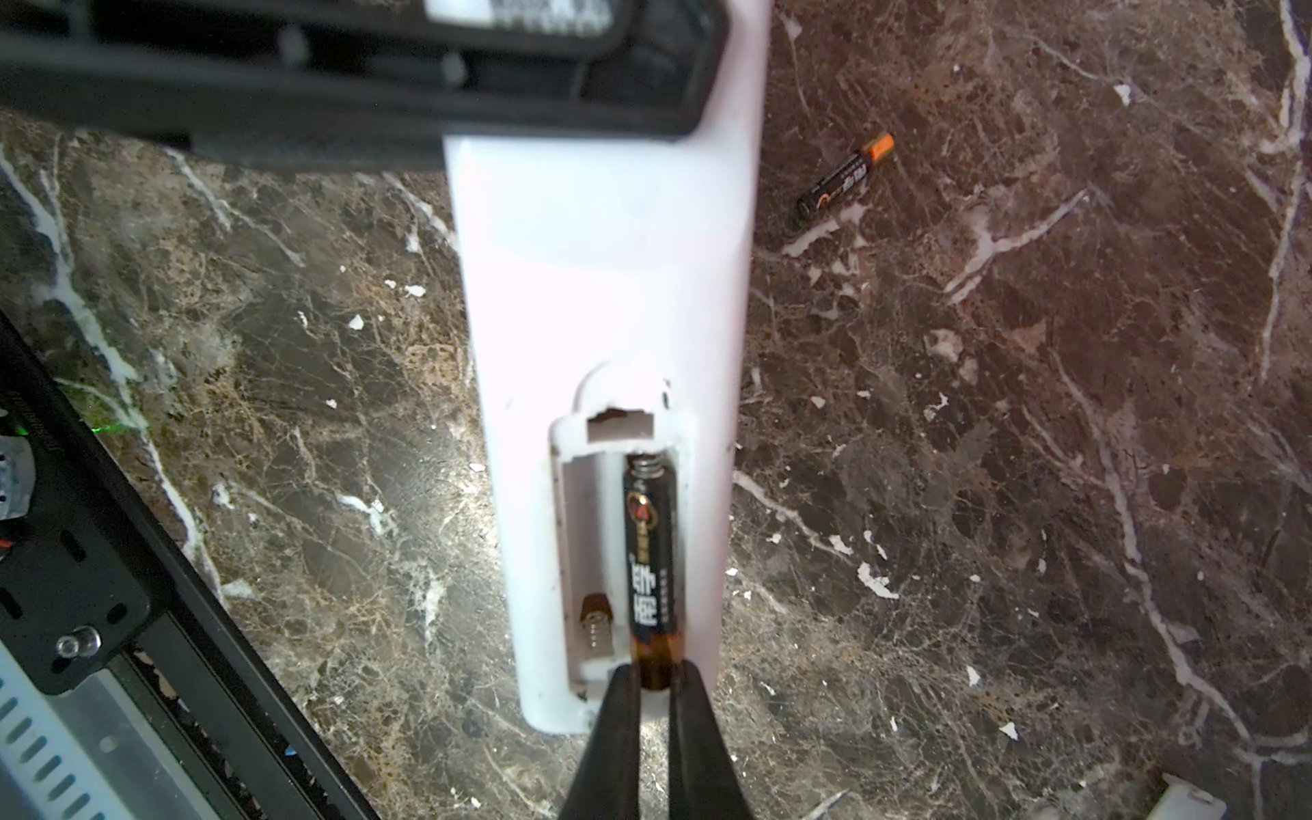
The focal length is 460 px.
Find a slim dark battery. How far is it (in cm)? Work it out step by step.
Pixel: (649, 476)
Opposite edges: (648, 455), (657, 689)
Size in pixels = √((657 - 648)² + (689 - 455)²) = 234 px
Physical size ≈ 4.6 cm
Depth = focal length · physical size / size in pixels = 460 · 4.6 / 234 = 9.0 cm
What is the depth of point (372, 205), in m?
0.209
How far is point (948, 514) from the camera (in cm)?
20.3
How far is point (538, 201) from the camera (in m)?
0.068
